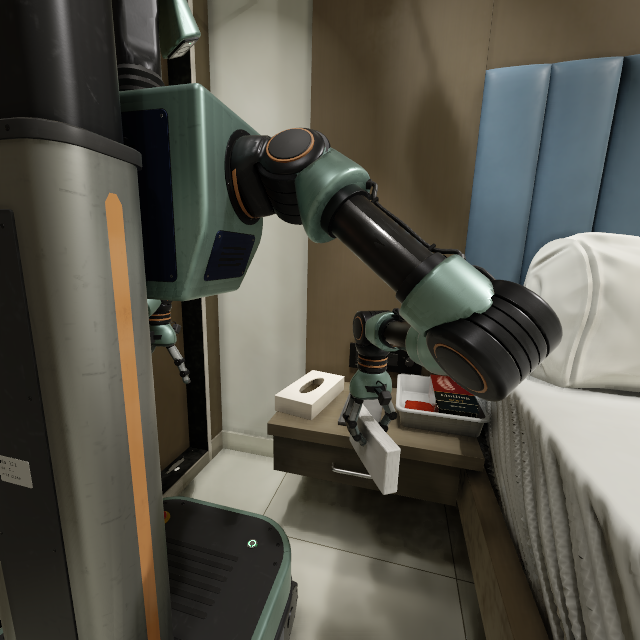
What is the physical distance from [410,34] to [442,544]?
154.5 centimetres

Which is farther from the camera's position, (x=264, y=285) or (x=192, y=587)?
(x=264, y=285)

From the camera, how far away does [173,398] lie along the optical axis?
1235 millimetres

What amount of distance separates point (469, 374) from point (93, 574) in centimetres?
45.7

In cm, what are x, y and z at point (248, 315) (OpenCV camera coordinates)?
(-28.9, -1.8, 131.0)

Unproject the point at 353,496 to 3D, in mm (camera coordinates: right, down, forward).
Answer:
(123, 646, 1185)

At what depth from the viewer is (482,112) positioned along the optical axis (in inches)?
37.40

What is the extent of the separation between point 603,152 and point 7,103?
1.243 metres

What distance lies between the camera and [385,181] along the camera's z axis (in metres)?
1.055

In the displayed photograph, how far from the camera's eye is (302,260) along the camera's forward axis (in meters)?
1.212

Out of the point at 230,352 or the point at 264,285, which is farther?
the point at 230,352

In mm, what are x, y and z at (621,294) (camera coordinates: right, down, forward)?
(733, -62, 787)

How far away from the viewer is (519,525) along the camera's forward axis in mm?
602

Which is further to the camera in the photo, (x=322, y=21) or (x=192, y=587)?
(x=322, y=21)

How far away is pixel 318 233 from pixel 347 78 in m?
0.898

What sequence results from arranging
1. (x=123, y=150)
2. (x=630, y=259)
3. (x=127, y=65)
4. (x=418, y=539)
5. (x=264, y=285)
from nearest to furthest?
(x=123, y=150), (x=127, y=65), (x=630, y=259), (x=418, y=539), (x=264, y=285)

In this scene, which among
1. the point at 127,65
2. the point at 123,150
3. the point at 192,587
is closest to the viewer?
the point at 123,150

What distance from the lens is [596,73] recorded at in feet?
2.794

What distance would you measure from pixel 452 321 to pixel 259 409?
47.16 inches

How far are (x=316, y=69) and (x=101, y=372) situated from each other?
1.141 metres

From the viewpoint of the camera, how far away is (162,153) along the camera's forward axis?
379 millimetres

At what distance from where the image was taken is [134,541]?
1.261 feet

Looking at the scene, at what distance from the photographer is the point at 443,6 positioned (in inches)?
36.62
